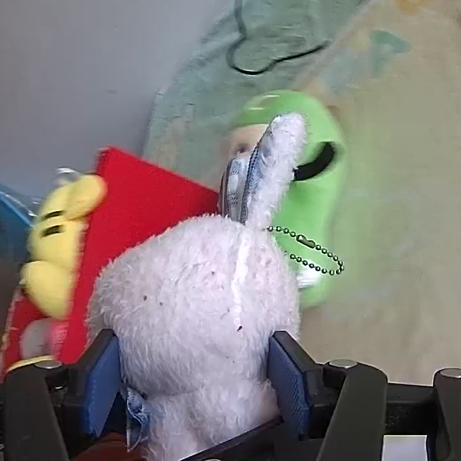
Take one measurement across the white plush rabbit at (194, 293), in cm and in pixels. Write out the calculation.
True span ~ 5.8 cm
Edge pixels: (94, 290), (298, 297)
Span in the image = sqrt((298 - 94)**2 + (297 - 290)**2) = 204 px
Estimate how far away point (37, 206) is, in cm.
111.6
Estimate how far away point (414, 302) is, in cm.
22.0
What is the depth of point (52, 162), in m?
1.032
